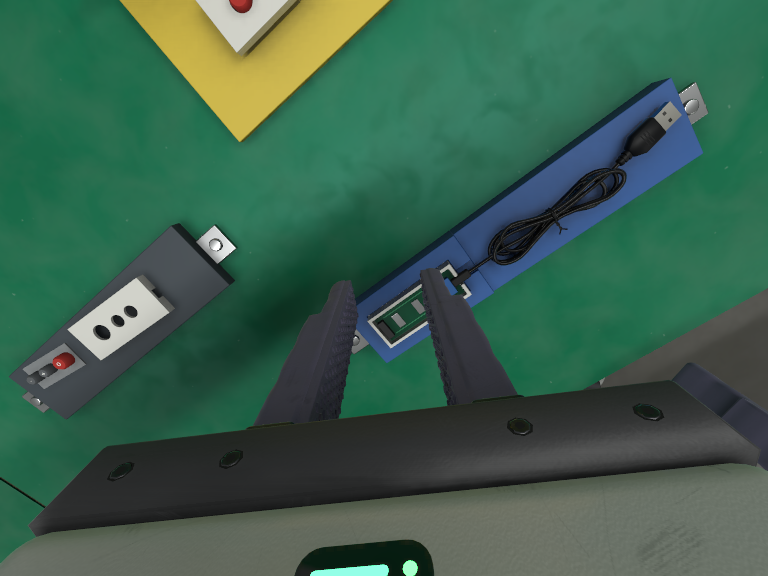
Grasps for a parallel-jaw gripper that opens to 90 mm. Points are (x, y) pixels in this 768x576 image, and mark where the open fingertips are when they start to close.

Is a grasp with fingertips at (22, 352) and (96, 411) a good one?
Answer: No

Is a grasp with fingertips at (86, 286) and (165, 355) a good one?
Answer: Yes

